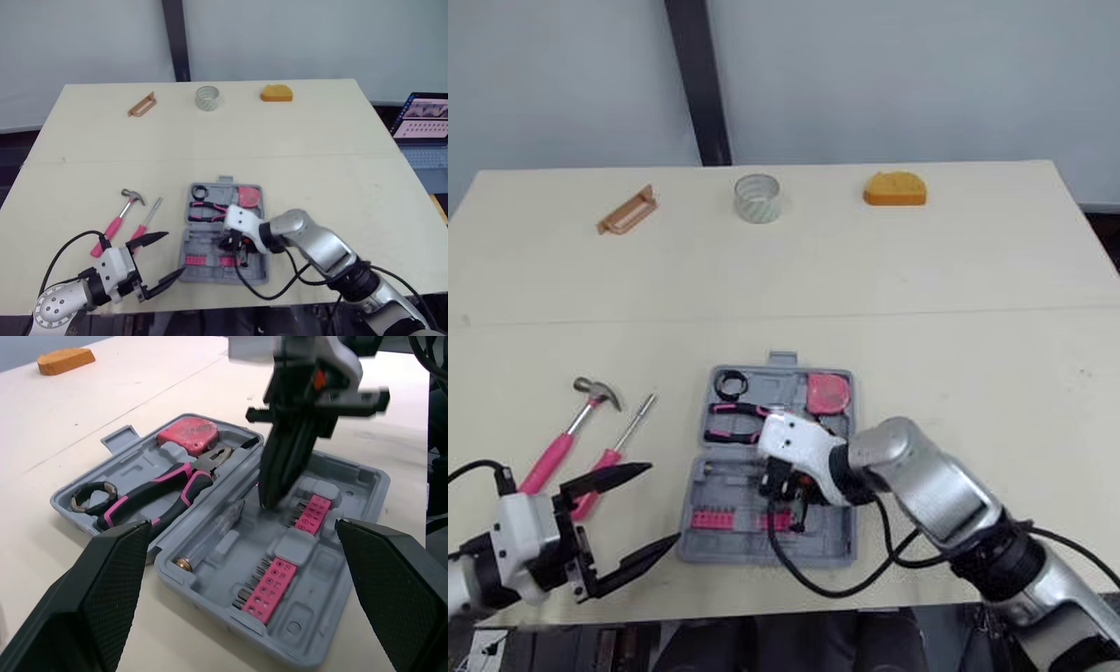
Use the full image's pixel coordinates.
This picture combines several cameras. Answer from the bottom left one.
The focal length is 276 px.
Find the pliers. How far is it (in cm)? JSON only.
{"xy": [157, 486], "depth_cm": 24.8}
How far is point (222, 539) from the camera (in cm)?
20.2
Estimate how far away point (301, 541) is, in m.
0.194
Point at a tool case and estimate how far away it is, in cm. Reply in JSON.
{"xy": [353, 486], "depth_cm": 25.2}
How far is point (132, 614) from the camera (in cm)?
8.2
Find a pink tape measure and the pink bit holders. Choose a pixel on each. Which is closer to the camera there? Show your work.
Pink tape measure: at (187, 433), depth: about 31.5 cm
Pink bit holders: at (275, 586), depth: about 16.9 cm
Depths: 16.9 < 31.5
Closer to the camera: pink bit holders
